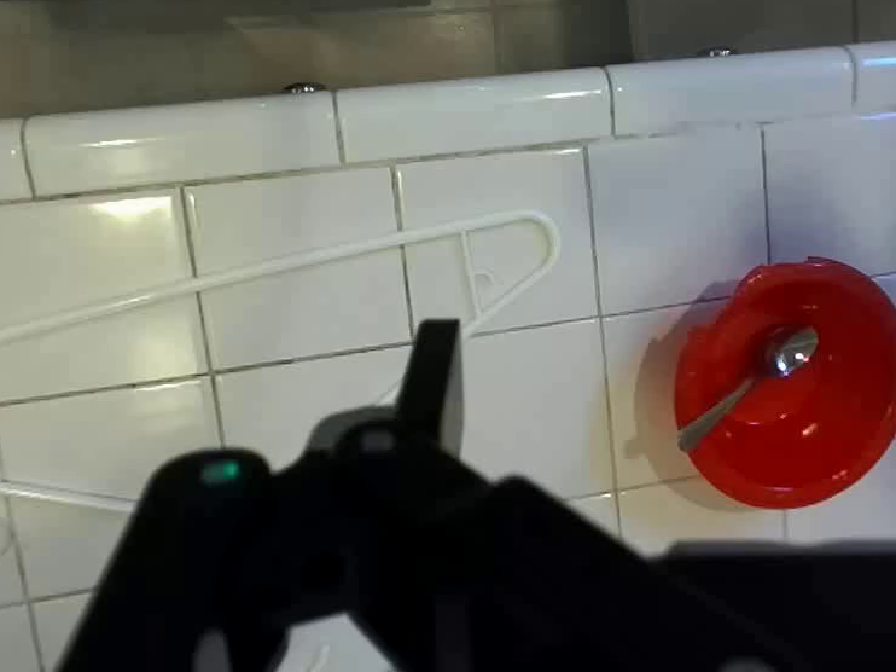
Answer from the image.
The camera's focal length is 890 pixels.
the red bowl width, estimated: 153mm
the red bowl z distance from camera: 542mm
